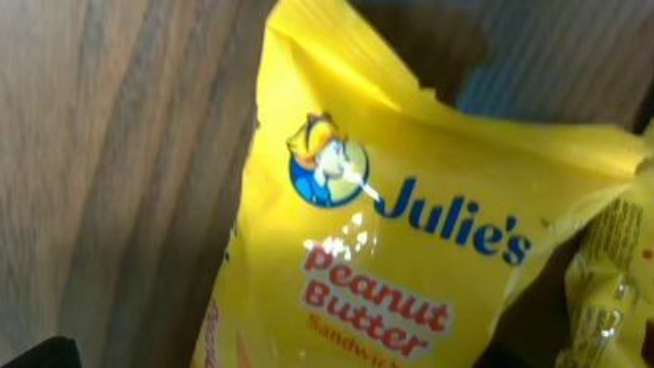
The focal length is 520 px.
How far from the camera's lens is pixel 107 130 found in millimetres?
87

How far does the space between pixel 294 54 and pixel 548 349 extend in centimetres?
11.3

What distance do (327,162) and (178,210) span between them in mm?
37

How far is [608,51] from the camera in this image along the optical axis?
0.109m

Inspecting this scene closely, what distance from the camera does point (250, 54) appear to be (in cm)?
8.8

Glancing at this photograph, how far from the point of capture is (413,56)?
0.318ft

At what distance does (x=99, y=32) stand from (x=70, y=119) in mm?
16

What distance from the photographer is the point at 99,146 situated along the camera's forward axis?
8.8 cm

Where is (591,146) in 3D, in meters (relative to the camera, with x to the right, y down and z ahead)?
(0.040, -0.006, 0.082)

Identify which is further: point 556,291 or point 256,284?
point 556,291

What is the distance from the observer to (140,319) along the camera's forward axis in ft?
0.360

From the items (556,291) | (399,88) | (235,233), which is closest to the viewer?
(399,88)

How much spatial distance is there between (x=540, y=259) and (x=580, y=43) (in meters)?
0.048

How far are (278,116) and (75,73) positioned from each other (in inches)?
1.36

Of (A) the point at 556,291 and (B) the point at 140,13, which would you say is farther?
(A) the point at 556,291

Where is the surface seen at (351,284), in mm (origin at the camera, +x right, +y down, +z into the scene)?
(3, 15, 79)

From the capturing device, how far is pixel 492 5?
9.6 centimetres

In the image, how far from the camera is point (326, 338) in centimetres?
8.2

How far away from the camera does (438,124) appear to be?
7.9 centimetres

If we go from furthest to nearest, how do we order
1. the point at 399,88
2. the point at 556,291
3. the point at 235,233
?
the point at 556,291
the point at 235,233
the point at 399,88

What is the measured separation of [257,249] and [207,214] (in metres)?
0.020

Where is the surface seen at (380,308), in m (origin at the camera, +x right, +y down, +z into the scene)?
(0.008, 0.019, 0.078)
